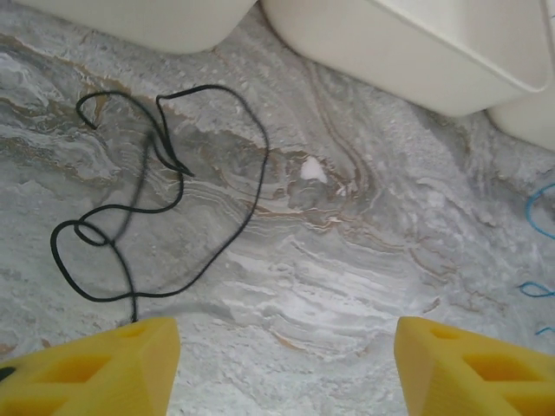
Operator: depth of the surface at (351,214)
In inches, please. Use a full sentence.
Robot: The surface at (351,214) lies at roughly 9.6in from the camera.
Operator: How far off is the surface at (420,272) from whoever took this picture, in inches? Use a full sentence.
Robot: The range from the camera to the surface at (420,272) is 10.7in.
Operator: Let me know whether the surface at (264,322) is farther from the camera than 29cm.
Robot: No.
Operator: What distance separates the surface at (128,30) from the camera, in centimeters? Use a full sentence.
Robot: The surface at (128,30) lies at roughly 16.6cm from the camera.
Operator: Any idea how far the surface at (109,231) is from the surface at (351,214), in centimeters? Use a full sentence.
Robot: A string stretched from the surface at (109,231) to the surface at (351,214) would measure 15.6cm.
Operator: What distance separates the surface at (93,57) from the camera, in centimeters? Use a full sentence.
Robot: The camera is separated from the surface at (93,57) by 17.4cm.
